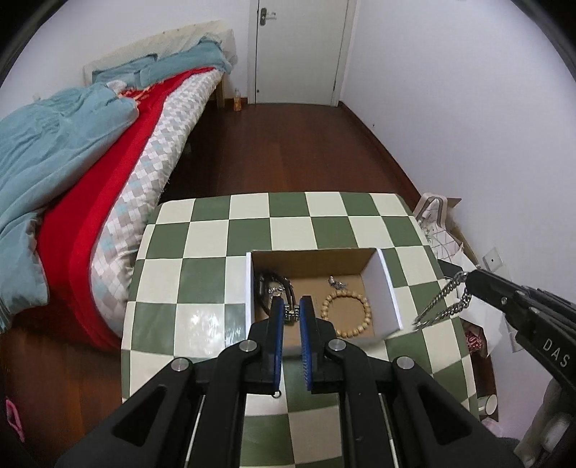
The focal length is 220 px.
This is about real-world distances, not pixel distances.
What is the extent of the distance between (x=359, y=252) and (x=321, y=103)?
222.1cm

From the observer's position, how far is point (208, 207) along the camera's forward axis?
1.315 ft

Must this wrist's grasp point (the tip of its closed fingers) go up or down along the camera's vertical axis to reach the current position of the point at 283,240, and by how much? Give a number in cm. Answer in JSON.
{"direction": "up", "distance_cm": 4.1}

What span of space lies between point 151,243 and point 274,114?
1.766m

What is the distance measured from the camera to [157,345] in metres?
0.247

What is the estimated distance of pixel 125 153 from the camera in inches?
17.34

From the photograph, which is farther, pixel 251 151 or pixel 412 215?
pixel 251 151

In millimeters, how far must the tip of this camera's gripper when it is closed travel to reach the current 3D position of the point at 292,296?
175

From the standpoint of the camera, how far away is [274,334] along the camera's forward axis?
9.0cm

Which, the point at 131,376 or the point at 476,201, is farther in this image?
the point at 476,201

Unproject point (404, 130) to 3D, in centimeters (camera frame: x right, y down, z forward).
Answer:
(70.4, -70.2, 110.0)

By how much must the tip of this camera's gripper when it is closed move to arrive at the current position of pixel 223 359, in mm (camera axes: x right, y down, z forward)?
(-24, 7, -60)

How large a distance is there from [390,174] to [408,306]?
1234 millimetres

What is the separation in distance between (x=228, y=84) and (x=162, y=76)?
737mm

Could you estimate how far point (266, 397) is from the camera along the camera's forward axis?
227mm

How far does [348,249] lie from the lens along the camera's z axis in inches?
11.23

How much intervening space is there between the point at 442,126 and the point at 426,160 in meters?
0.225

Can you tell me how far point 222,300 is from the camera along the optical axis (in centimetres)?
29.9

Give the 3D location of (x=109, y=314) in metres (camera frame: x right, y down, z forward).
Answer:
(-0.329, 0.128, 0.287)

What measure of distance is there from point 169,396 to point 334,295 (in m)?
0.281

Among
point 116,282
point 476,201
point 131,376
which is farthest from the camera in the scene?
point 476,201

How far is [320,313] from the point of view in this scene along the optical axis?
30.0cm

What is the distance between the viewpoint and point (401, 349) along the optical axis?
27.1 centimetres

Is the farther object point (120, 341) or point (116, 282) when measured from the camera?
point (120, 341)

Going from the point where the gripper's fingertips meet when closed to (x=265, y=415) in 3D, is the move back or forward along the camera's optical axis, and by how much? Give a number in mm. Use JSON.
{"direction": "forward", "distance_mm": 82}

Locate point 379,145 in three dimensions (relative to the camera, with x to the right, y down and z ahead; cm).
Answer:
(65.3, -71.6, 139.6)

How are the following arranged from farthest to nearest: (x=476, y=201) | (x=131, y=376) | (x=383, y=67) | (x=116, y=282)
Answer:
(x=383, y=67) → (x=476, y=201) → (x=116, y=282) → (x=131, y=376)
